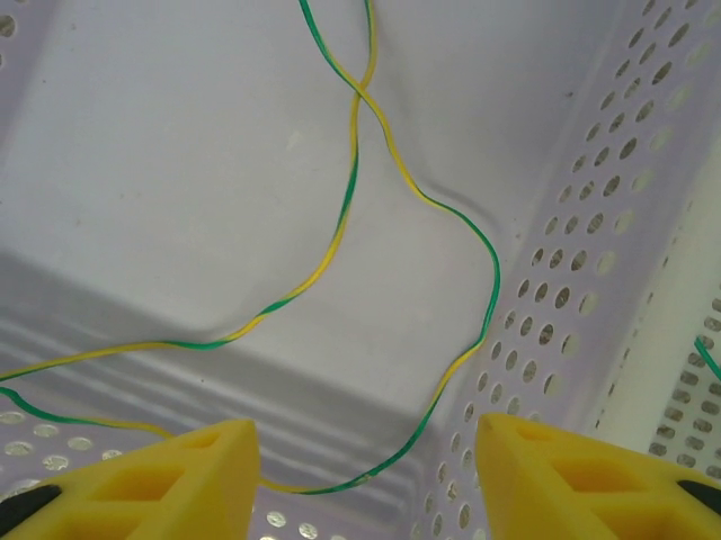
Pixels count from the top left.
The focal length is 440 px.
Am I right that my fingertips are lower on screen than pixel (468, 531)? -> no
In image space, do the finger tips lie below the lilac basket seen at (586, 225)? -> yes
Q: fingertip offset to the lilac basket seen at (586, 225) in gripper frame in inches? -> 3.2 right / 0.7 up / 3.2 forward
